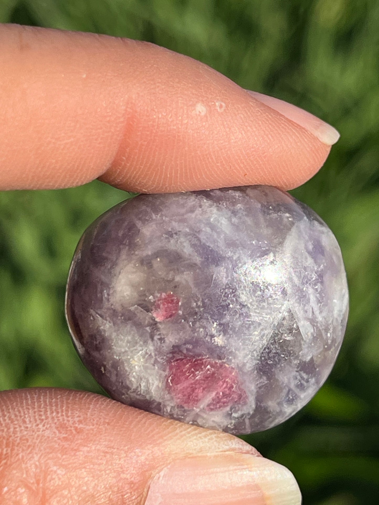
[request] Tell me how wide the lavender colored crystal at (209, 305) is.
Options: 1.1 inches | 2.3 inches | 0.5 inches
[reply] 1.1 inches
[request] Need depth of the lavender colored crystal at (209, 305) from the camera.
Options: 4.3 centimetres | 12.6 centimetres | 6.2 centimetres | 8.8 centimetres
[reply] 8.8 centimetres
